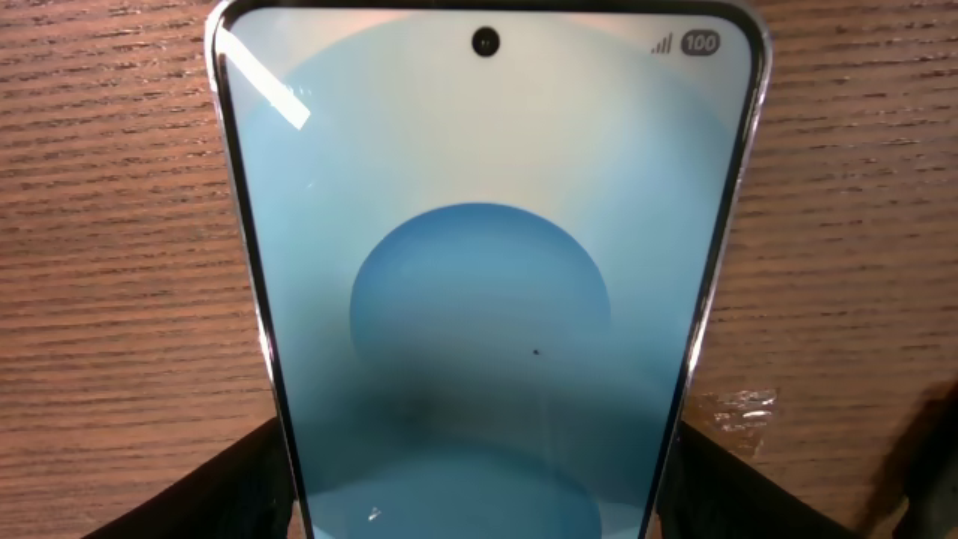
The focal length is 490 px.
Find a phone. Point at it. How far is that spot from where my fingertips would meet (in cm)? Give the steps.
Where the fingertips would meet: pixel (474, 443), depth ≈ 9.5 cm
Phone: pixel (487, 148), depth ≈ 6.7 cm
Ahead = object depth − fingertip depth = 6.7 − 9.5 = -2.8 cm
Right of the fingertips ≈ 0.2 cm
Down from the fingertips ≈ -5.1 cm
Distance = √(ahead² + right² + down²) = √((-2.8)² + 0.2² + (-5.1)²) = 5.8 cm
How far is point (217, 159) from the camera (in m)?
0.076
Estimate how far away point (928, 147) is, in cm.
7.5
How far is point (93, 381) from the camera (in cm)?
9.3
